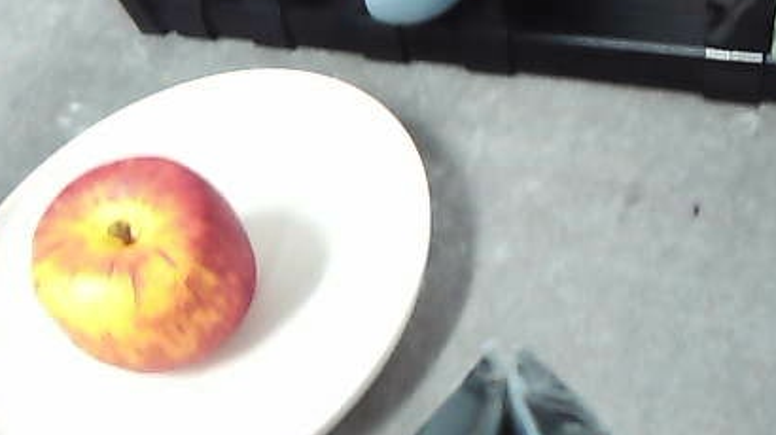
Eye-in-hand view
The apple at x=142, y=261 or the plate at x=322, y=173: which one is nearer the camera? The nearer one is the apple.
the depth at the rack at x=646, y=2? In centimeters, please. Close to 38.5 centimeters.
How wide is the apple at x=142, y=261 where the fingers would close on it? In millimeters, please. It measures about 75 millimeters.
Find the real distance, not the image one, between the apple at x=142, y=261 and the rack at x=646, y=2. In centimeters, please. 23.8 centimeters or so.
